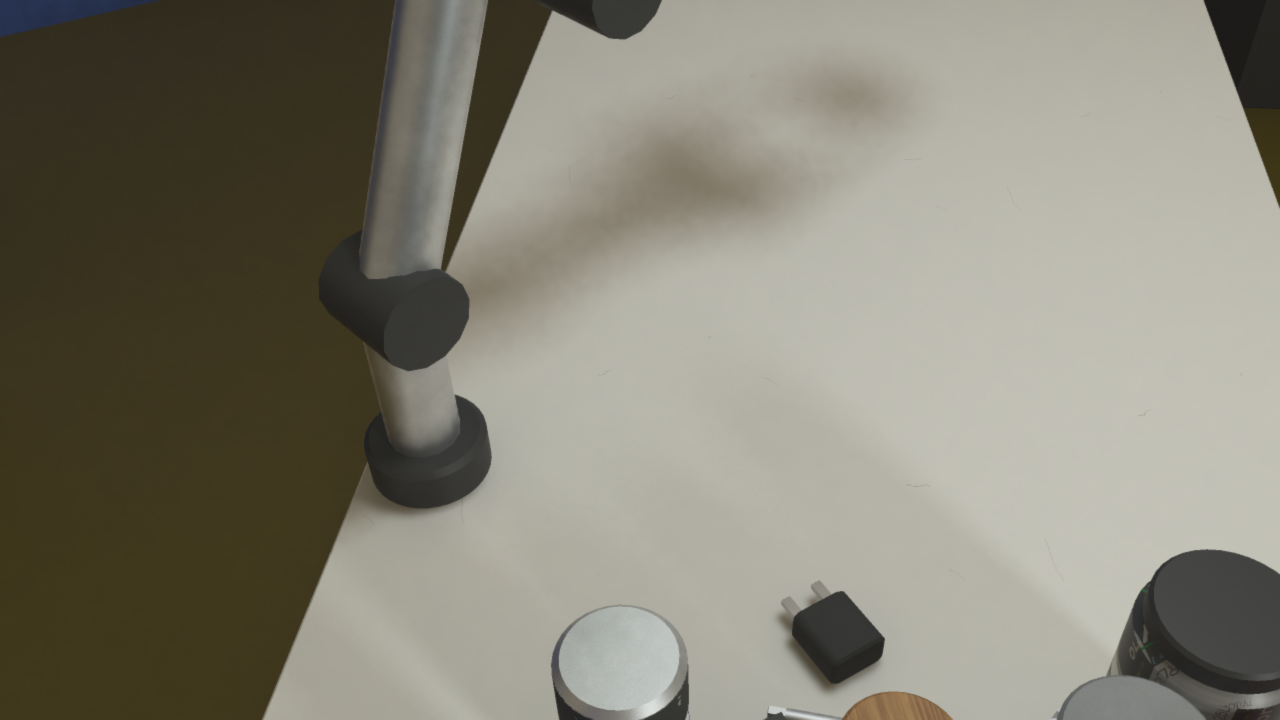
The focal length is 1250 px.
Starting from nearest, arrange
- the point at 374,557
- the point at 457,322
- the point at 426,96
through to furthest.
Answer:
the point at 426,96
the point at 457,322
the point at 374,557

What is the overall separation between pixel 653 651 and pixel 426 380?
257 mm

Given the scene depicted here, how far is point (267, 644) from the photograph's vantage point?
1.673 meters

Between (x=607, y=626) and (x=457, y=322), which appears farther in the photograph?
(x=457, y=322)

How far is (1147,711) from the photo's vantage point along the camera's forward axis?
0.545 m

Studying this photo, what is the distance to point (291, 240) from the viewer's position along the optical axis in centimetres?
232.0

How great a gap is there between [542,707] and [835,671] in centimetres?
16.9

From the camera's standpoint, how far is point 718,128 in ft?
3.772

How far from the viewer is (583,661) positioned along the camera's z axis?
0.599 metres

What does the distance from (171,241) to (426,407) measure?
1.729m

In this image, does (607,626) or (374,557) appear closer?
(607,626)

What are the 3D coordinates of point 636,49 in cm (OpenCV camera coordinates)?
(-0.4, -31.3, 126.0)

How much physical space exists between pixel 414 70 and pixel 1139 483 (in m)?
0.530

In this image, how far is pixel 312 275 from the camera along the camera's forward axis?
2.242m

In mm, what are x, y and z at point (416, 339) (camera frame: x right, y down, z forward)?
(-132, -12, 737)

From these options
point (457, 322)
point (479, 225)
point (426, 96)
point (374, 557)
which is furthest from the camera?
point (479, 225)

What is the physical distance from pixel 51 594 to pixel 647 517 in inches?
49.78

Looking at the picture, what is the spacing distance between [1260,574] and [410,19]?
19.79 inches

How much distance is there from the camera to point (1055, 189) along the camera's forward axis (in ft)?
3.480

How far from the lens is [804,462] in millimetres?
848

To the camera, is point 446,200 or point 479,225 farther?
point 479,225

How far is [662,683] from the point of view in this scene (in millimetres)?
588

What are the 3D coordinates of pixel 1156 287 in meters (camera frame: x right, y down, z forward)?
(0.398, -0.056, 0.964)
